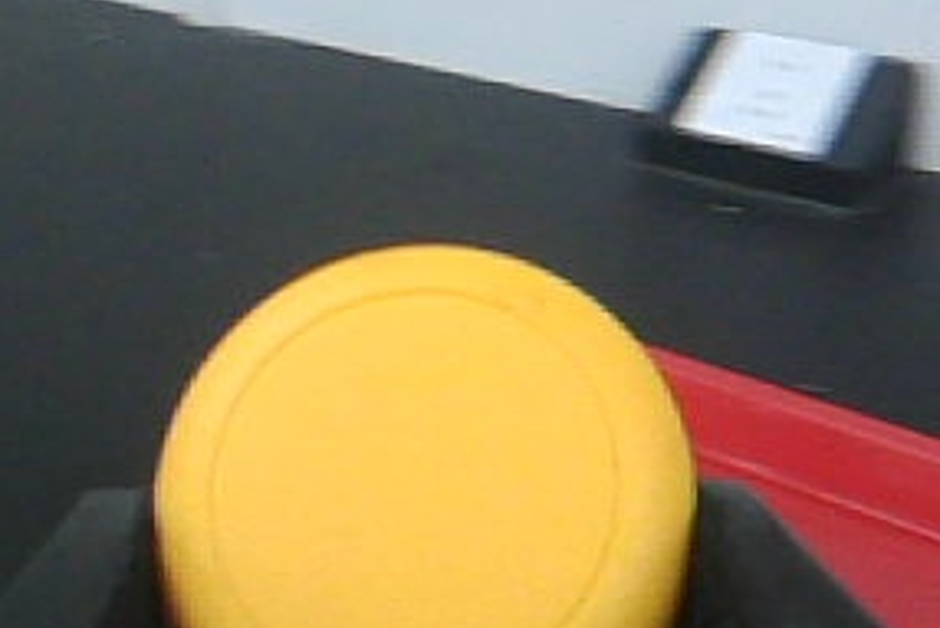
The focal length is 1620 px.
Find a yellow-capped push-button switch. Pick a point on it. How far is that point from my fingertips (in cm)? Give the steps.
Where the fingertips would meet: pixel (412, 608), depth ≈ 12.0 cm
Yellow-capped push-button switch: pixel (425, 468), depth ≈ 11.3 cm
Ahead = object depth − fingertip depth = 11.3 − 12.0 = -0.7 cm
Right of the fingertips ≈ 0.1 cm
Down from the fingertips ≈ -1.2 cm
Total distance = √(ahead² + right² + down²) = √((-0.7)² + 0.1² + (-1.2)²) = 1.4 cm
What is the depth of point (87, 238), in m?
0.923
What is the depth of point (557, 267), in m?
0.880
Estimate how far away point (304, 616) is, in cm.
9.6
